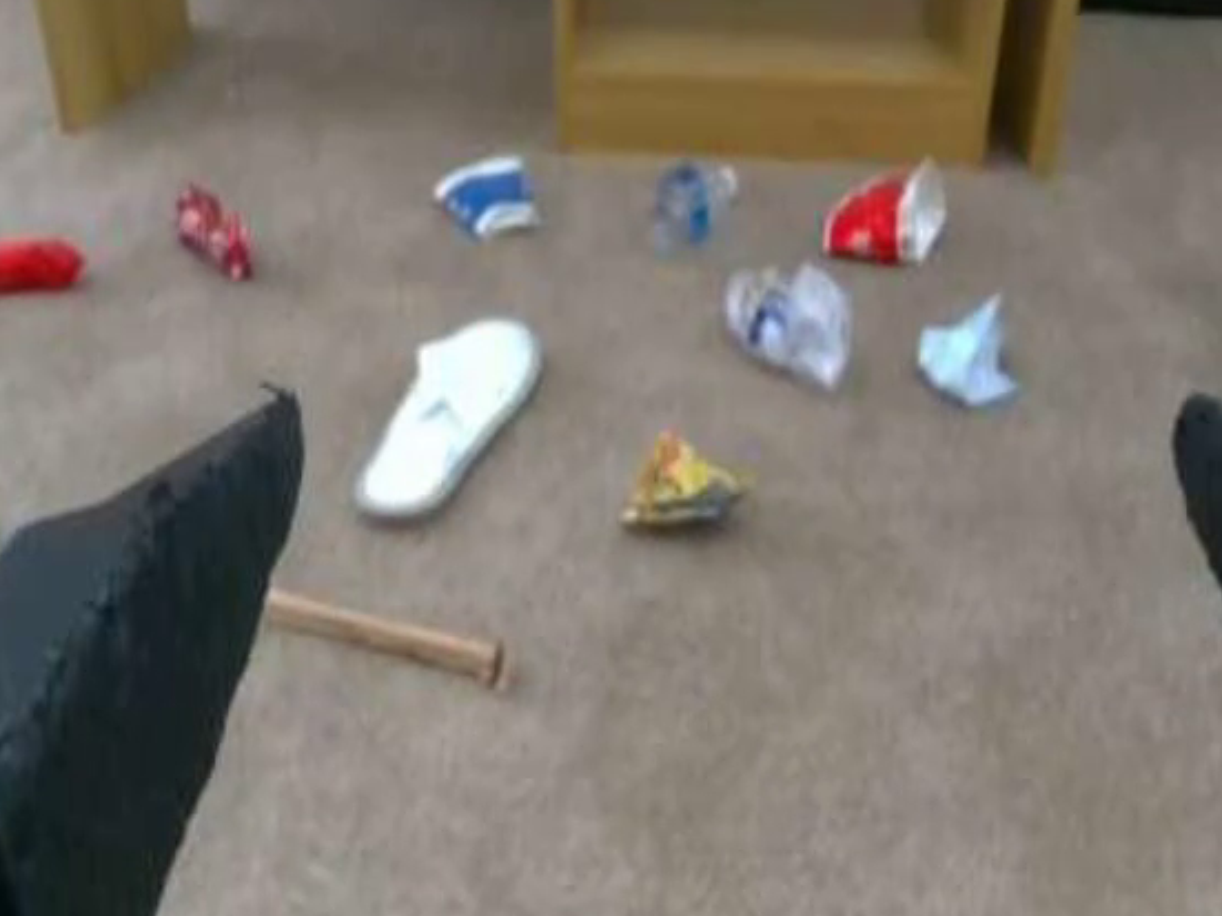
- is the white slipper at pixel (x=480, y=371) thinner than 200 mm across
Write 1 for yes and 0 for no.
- 1
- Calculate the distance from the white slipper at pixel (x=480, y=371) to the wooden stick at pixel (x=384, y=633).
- ~272 mm
